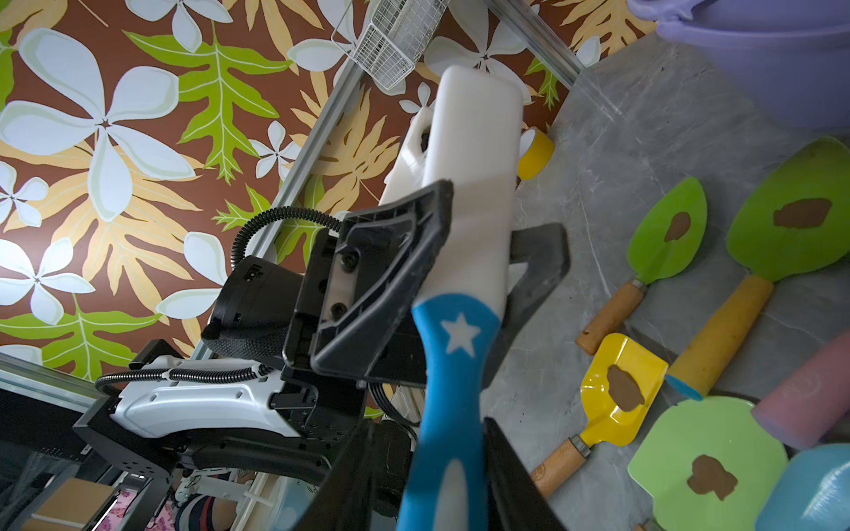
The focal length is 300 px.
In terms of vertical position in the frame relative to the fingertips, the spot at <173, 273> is further up.
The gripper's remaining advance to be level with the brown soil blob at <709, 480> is 66 millimetres.
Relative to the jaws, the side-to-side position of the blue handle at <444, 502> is 4 millimetres right.
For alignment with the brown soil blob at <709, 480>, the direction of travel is right.
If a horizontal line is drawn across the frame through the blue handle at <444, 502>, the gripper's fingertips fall above it.
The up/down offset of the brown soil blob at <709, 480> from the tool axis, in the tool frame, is 137 millimetres down.
